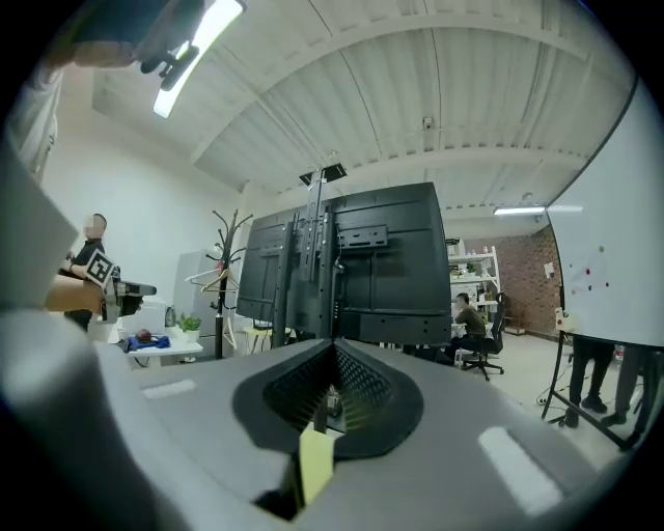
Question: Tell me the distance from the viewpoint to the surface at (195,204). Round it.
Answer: roughly 165 centimetres

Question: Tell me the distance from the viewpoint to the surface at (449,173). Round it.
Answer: roughly 181 centimetres

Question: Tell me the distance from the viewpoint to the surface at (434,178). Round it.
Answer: roughly 198 centimetres

